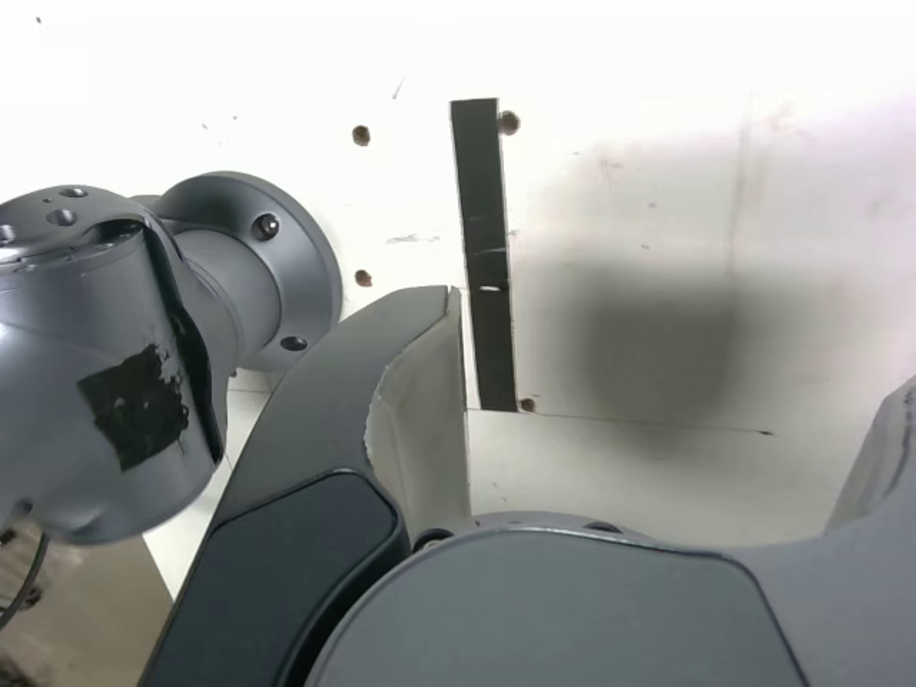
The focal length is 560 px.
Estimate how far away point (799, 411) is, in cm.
24.9
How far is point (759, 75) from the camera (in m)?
0.194
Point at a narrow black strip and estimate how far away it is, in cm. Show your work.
Position in the image: (485, 244)
Opposite edges: (473, 99), (499, 411)
Span in pixels = √((499 − 473)² + (411 − 99)²) = 313 px
Real span ≈ 14.9 cm
Depth = focal length × real span ÷ span in pixels = 560 × 14.9 ÷ 313 = 26.7 cm
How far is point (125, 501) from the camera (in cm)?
19.2
